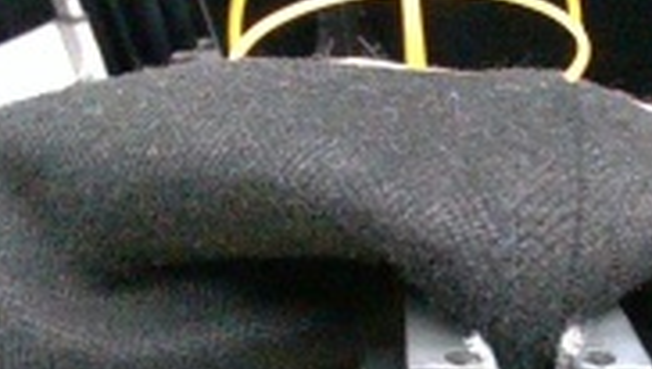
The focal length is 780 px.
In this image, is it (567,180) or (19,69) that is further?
(19,69)

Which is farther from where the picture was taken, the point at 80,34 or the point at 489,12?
the point at 80,34

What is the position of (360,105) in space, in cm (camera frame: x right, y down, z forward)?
(0.5, -1.0, 9.8)

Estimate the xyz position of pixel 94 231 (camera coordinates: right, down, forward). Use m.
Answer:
(-0.026, 0.006, 0.095)

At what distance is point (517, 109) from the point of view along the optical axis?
9.8 cm

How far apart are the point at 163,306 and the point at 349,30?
1.639 m

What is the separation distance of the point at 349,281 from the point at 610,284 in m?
0.035

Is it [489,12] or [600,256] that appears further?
[489,12]

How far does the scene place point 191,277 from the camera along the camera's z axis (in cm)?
9.9

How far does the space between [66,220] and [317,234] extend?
0.100ft

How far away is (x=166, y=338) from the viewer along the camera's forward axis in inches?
3.73

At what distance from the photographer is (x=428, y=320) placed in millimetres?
85

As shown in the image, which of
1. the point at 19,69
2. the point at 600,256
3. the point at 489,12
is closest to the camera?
the point at 600,256

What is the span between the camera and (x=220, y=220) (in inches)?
3.53

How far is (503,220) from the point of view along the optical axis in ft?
0.272

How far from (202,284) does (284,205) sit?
0.062 feet

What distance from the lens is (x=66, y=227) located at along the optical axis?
3.78 inches

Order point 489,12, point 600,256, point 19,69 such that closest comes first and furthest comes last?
point 600,256 < point 489,12 < point 19,69

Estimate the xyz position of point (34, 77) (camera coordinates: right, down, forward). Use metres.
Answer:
(-0.657, -0.240, 1.904)

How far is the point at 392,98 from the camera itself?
0.101m

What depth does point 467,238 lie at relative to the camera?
0.082 m

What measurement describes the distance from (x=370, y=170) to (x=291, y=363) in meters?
0.029
